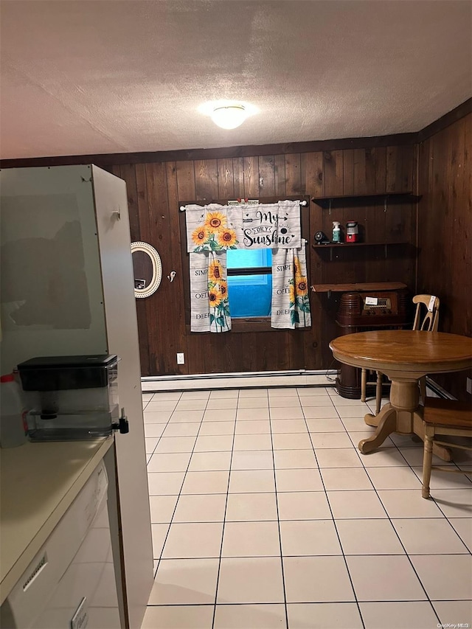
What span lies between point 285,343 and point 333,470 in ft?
6.27

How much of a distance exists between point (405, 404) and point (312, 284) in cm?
178

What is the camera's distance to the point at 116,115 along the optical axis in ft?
10.2

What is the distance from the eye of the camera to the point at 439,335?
10.4 ft

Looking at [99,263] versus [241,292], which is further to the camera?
[241,292]

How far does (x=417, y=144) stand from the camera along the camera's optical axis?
4176mm

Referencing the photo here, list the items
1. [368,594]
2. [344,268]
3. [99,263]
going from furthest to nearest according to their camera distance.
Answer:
[344,268] > [368,594] > [99,263]

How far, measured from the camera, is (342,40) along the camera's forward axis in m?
2.10

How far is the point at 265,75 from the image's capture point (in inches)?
97.3

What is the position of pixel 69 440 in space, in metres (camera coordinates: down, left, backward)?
(0.41, 0.55, -1.42)

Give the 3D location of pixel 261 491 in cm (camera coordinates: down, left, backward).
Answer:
(107, -15, -262)

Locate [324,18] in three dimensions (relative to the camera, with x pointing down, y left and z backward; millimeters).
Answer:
(-1284, -382, -1877)

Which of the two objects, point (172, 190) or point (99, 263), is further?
point (172, 190)

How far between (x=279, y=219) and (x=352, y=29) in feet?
7.86

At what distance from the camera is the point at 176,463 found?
302cm

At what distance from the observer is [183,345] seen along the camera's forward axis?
15.2 feet

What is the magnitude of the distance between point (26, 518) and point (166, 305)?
3.64m

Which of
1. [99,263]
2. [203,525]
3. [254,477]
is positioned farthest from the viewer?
[254,477]

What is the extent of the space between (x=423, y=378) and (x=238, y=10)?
281 cm

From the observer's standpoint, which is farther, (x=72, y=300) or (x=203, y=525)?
(x=203, y=525)

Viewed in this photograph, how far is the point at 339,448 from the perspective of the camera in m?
3.10

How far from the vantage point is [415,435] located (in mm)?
3148

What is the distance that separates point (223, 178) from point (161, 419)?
8.02 ft
